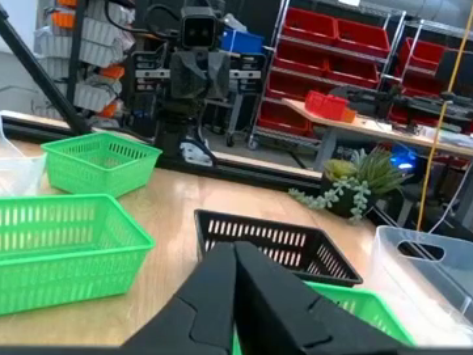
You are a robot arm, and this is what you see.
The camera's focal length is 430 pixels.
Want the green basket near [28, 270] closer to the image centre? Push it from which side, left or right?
Left.

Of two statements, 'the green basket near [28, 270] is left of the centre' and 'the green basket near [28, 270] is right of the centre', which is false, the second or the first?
The second.

